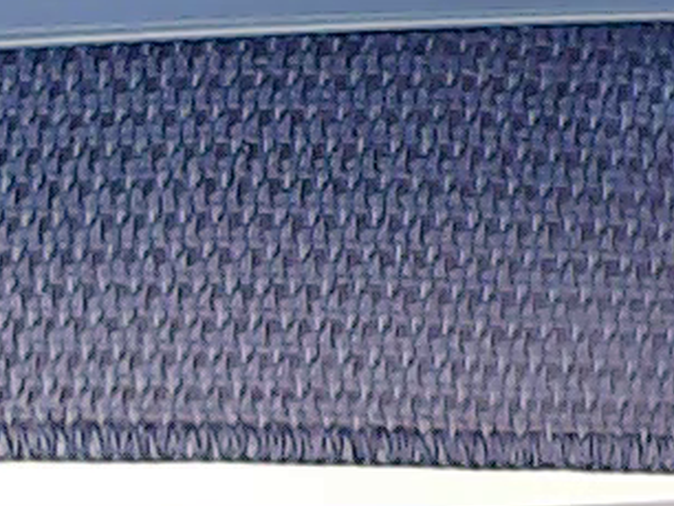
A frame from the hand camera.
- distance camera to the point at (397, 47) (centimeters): 36.1
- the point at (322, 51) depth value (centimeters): 36.1
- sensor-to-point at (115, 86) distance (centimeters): 36.0
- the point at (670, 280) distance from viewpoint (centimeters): 36.4
